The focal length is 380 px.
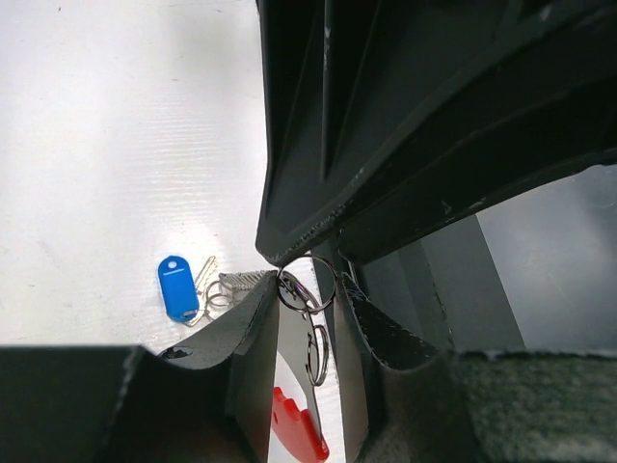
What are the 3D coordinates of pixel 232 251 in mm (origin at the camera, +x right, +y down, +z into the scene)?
(-59, 10, 288)

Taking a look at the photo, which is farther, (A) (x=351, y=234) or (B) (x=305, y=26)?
(A) (x=351, y=234)

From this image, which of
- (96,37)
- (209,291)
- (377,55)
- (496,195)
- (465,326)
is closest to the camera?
(377,55)

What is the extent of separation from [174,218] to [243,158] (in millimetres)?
79

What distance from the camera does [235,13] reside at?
38.4cm

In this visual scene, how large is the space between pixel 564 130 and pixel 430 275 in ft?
0.80

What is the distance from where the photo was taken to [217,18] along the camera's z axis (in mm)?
375

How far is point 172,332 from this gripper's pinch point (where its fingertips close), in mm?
148

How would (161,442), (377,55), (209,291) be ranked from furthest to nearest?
(209,291) → (377,55) → (161,442)

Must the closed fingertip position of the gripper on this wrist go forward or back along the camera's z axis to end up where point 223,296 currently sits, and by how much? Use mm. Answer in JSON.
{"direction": "forward", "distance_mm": 124}

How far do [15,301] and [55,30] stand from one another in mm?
236

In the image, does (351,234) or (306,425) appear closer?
(351,234)

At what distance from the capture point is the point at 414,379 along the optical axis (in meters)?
0.04

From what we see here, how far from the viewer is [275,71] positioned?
0.313 feet

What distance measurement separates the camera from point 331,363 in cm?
27.6

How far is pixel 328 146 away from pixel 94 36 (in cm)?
34.8

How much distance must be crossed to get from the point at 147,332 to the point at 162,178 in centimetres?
11.8

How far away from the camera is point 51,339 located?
0.24m

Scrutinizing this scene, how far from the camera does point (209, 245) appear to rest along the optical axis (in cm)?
28.5

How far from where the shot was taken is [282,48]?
93 mm

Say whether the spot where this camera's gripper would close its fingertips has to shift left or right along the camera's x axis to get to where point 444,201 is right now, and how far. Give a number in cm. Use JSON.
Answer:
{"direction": "right", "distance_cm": 4.0}

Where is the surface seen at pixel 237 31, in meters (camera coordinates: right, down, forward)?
(-0.073, -0.206, 0.375)

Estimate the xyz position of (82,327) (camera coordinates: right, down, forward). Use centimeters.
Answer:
(-14.8, 5.8, 24.3)

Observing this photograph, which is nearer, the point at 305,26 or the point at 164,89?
the point at 305,26

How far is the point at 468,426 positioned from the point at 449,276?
12.28 inches

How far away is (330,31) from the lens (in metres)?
0.07

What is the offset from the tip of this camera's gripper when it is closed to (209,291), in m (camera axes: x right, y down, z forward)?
(-0.071, 0.022, 0.123)
